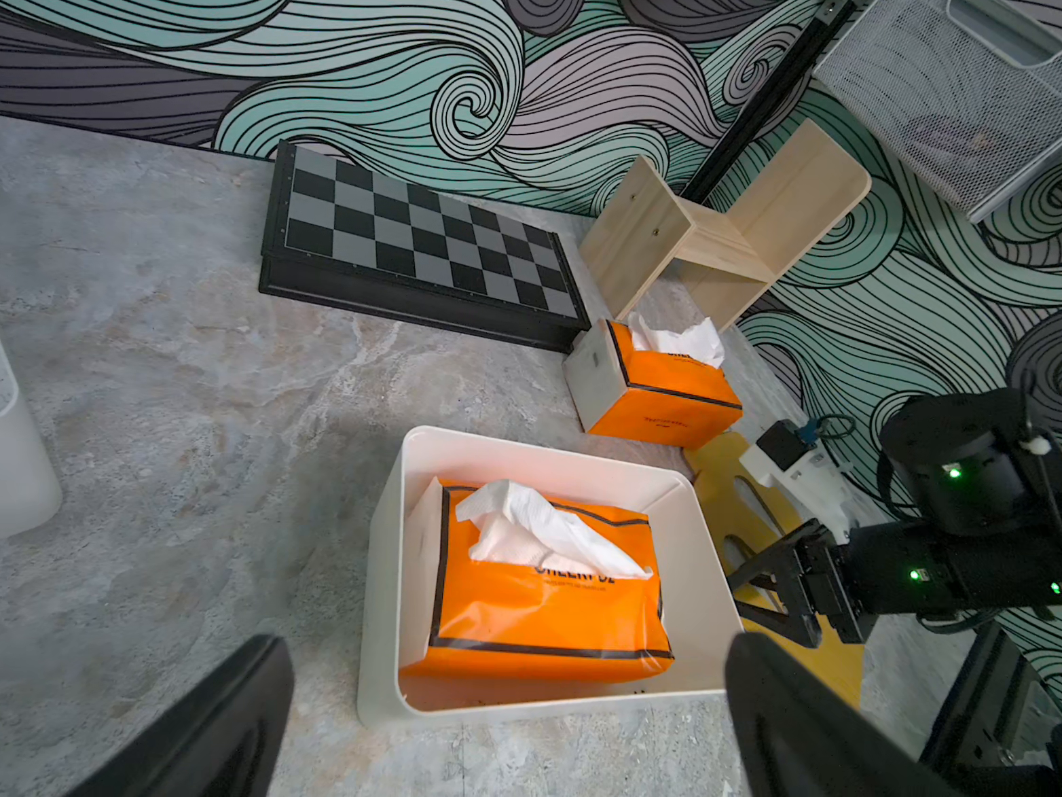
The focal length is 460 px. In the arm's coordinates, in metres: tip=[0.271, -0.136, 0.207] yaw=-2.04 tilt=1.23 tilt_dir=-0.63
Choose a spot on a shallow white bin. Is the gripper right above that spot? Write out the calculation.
Shallow white bin: pixel (436, 452)
Spot straight below the gripper: (346, 759)
Offset right in the picture ≈ 0.010 m
Offset up in the picture ≈ 0.131 m
Picture right, in the arm's axes = (cos(yaw), sin(yaw)) = (cos(-2.04), sin(-2.04)) = (-0.452, -0.892)
Picture up, in the arm's axes = (-sin(yaw), cos(yaw)) = (0.892, -0.452)
Move = offset right × picture right + offset up × picture up = 0.010 × (-0.452, -0.892) + 0.131 × (0.892, -0.452) = (0.112, -0.068) m
New position = tip + move = (0.271, -0.136) + (0.112, -0.068) = (0.383, -0.204) m
Length of the move = √(0.112² + (-0.068)²) = 0.131 m
Lined up (within 0.02 m)? 0.131 ≥ 0.02, so no
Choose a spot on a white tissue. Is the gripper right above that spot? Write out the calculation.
White tissue: pixel (694, 342)
Spot straight below the gripper: (346, 759)
Offset right in the picture ≈ 0.249 m
Offset up in the picture ≈ 0.308 m
Picture right, in the arm's axes = (cos(yaw), sin(yaw)) = (cos(-2.04), sin(-2.04)) = (-0.452, -0.892)
Picture up, in the arm's axes = (-sin(yaw), cos(yaw)) = (0.892, -0.452)
Move = offset right × picture right + offset up × picture up = 0.249 × (-0.452, -0.892) + 0.308 × (0.892, -0.452) = (0.162, -0.361) m
New position = tip + move = (0.271, -0.136) + (0.162, -0.361) = (0.433, -0.497) m
Length of the move = √(0.162² + (-0.361)²) = 0.396 m
Lined up (within 0.02 m)? 0.396 ≥ 0.02, so no
